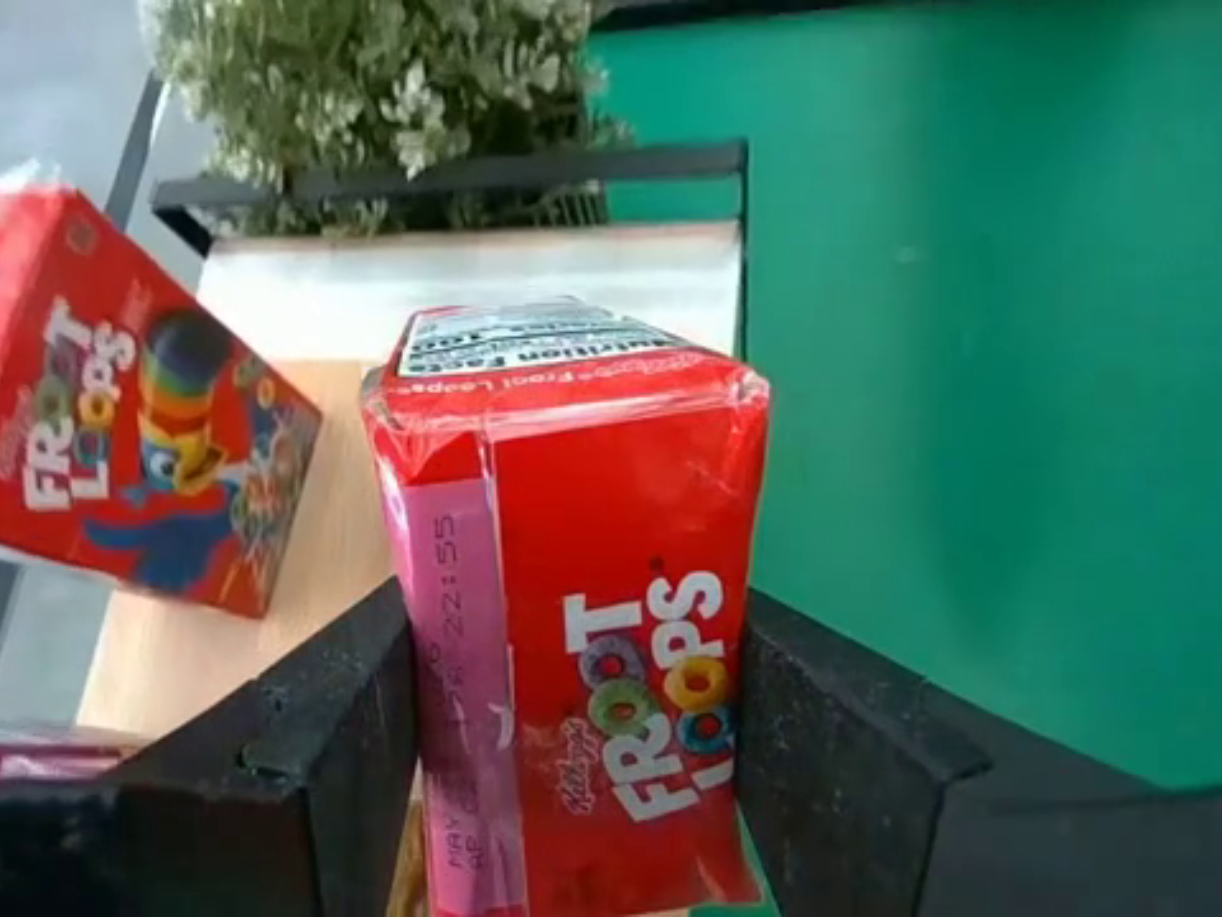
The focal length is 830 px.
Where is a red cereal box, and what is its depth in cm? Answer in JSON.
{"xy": [52, 406], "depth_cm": 17.2}
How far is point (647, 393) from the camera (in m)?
0.081
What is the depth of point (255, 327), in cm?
29.5
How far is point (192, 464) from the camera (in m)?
0.215
